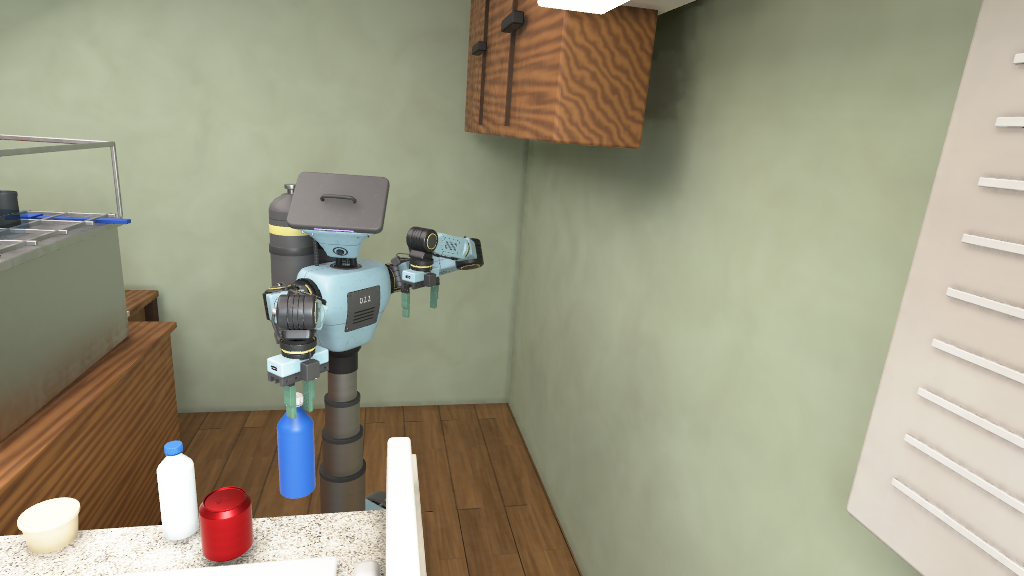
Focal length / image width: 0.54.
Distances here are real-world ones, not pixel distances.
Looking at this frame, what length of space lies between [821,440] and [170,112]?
3.387 metres

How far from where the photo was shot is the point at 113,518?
7.026 feet

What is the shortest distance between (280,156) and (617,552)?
270.0 cm

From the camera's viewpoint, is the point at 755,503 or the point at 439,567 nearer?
the point at 755,503

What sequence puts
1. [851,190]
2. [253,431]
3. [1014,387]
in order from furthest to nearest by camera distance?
[253,431]
[851,190]
[1014,387]

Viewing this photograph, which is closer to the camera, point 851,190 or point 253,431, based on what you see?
point 851,190

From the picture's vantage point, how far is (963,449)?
0.739 metres

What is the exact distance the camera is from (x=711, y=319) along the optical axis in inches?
60.07

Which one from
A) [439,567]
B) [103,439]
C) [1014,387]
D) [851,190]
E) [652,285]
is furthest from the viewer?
[439,567]

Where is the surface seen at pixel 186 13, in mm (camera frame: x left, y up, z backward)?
(1705, 1438, -2965)

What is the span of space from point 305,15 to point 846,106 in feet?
9.496

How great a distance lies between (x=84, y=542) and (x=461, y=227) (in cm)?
260.6

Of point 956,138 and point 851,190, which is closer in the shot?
point 956,138

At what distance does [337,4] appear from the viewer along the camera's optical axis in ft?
10.160

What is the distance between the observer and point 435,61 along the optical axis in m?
3.279

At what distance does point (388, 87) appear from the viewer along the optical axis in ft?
10.714

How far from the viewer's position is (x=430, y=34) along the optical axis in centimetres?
323.4

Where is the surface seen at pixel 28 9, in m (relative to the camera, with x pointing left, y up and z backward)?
(2.412, 1.390, -2.823)

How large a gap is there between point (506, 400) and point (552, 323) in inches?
47.61

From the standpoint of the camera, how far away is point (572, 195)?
8.794 feet

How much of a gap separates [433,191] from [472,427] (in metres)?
1.512

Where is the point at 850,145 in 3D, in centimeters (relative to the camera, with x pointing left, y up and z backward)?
(-64.4, 27.1, -107.7)

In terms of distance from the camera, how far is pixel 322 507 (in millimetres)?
2043
